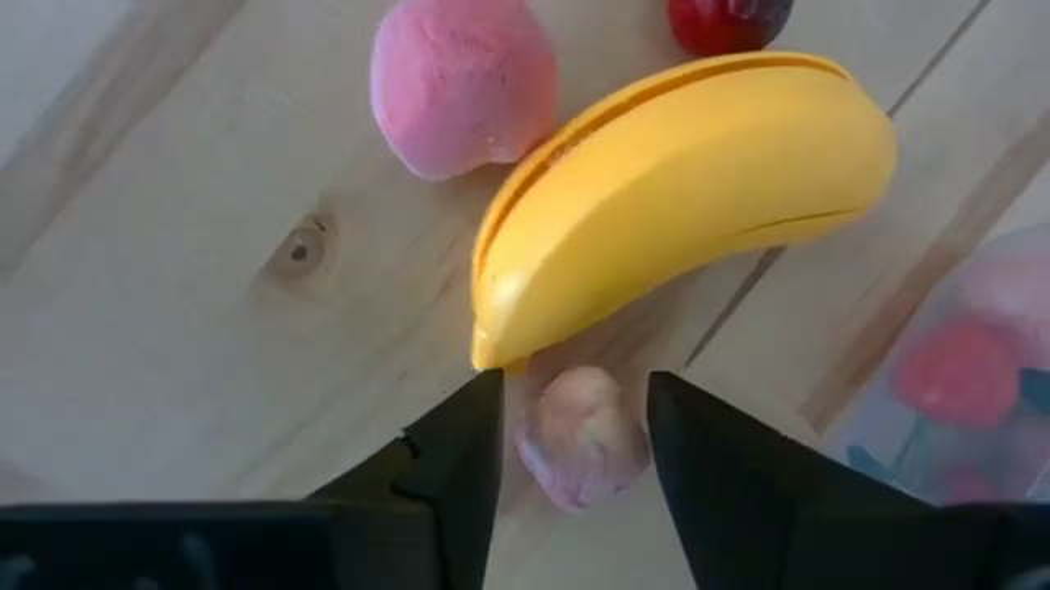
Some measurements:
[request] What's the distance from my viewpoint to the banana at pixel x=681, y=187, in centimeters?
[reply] Looks like 8.9 centimeters.
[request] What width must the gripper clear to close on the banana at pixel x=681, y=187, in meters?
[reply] I'd estimate 0.033 meters.
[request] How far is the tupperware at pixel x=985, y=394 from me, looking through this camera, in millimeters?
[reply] Around 126 millimeters.
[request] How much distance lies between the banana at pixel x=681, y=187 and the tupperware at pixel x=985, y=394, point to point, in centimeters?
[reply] Just about 10.1 centimeters.
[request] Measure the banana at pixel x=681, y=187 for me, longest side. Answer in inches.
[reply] Approximately 3.1 inches.
